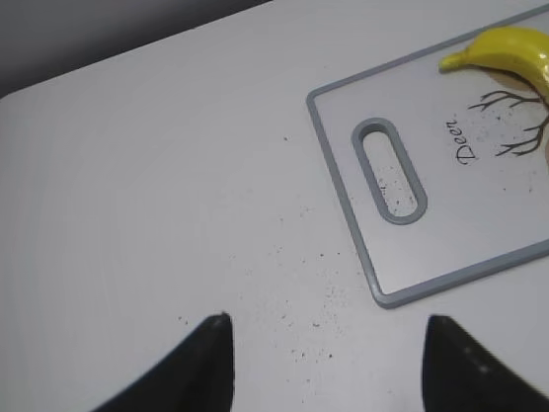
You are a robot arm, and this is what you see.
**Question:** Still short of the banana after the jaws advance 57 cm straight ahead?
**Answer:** no

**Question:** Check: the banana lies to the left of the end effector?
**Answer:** no

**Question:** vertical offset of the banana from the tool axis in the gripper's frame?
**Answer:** 6.3 cm up

